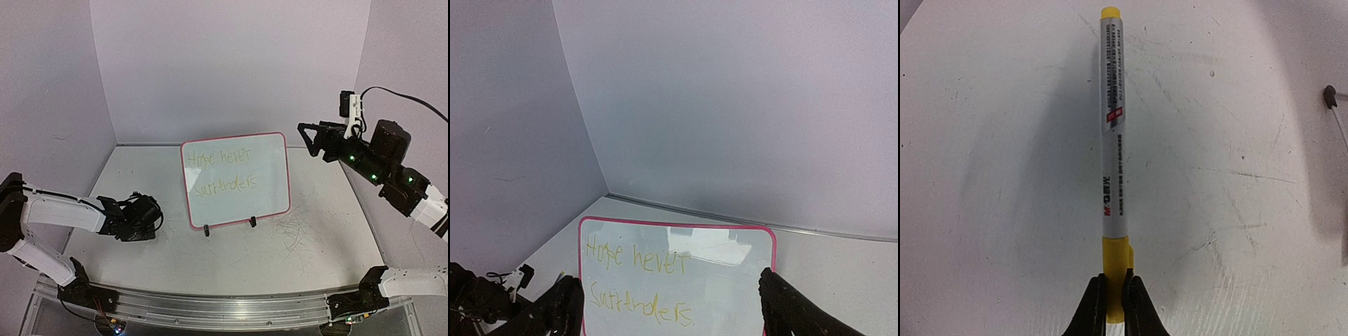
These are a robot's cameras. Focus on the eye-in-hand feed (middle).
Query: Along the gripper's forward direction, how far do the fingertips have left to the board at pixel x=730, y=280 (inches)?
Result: Roughly 6.1 in ahead of the tips.
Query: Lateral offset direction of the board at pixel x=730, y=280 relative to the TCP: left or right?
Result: Right.
